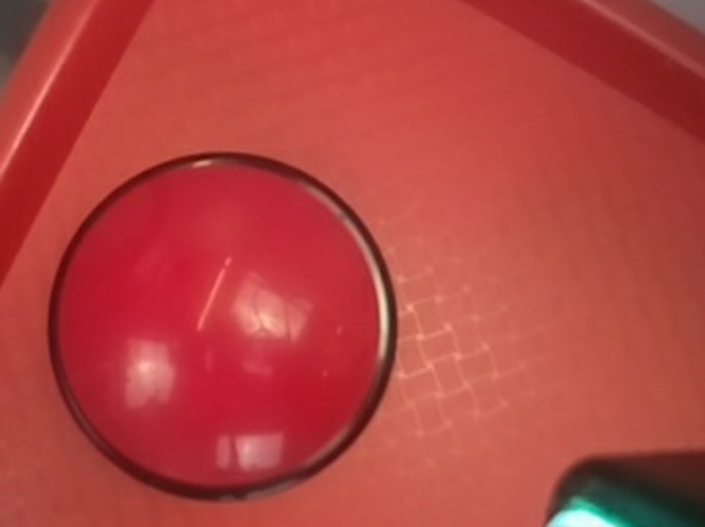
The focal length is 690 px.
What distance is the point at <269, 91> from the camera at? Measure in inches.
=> 7.2 inches.
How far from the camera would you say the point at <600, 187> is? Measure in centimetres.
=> 19.6 centimetres.
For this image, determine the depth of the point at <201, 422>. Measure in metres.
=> 0.144 metres.
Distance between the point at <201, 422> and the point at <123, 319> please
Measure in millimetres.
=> 28 millimetres.
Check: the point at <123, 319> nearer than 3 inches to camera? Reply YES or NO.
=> NO.
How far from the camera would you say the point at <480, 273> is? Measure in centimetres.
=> 18.8 centimetres.
